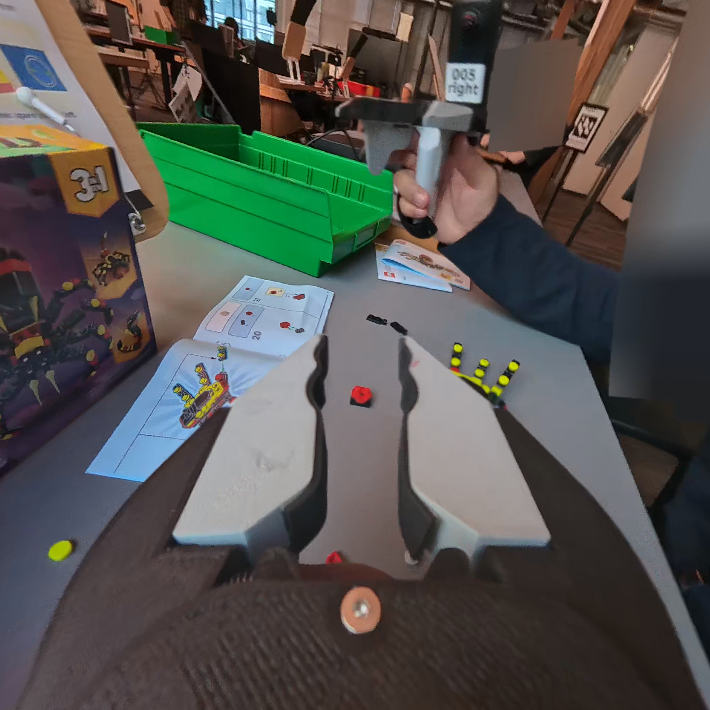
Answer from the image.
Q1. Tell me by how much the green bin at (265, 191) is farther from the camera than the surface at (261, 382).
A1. 28.5 cm

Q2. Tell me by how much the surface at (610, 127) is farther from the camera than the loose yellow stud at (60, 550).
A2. 452.5 cm

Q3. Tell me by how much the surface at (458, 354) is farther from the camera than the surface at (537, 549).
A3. 27.8 cm

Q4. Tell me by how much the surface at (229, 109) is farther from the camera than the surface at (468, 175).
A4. 40.5 cm

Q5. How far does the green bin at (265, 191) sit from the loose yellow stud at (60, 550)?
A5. 35.6 cm

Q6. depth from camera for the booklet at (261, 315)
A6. 33.2 cm

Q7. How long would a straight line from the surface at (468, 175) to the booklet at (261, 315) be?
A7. 24.8 cm

